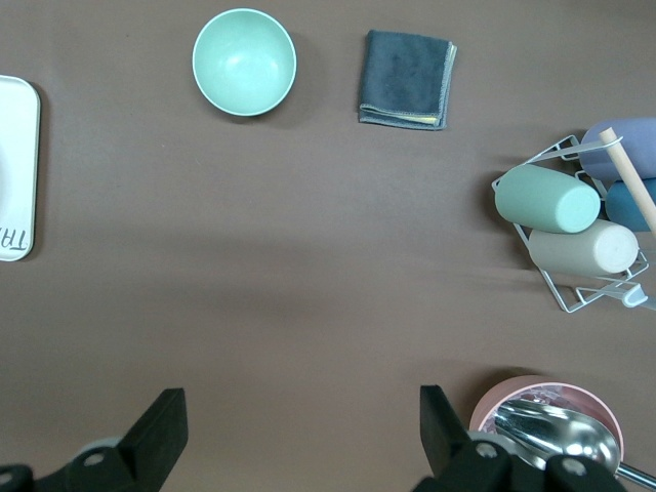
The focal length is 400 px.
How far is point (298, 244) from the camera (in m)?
0.587
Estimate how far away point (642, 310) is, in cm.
58.8
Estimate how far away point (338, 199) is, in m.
0.580
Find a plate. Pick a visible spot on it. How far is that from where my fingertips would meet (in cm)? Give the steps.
Where the fingertips would meet: pixel (304, 392), depth ~ 16.4 cm
Plate: pixel (18, 97), depth ~ 56.5 cm
Ahead = object depth - fingertip depth = 56.5 - 16.4 = 40.1 cm
Right of the fingertips ~ -43.7 cm
Down from the fingertips ~ -27.5 cm
Total distance = sqrt(ahead**2 + right**2 + down**2) = sqrt(40.1**2 + (-43.7)**2 + (-27.5)**2) = 65.4 cm
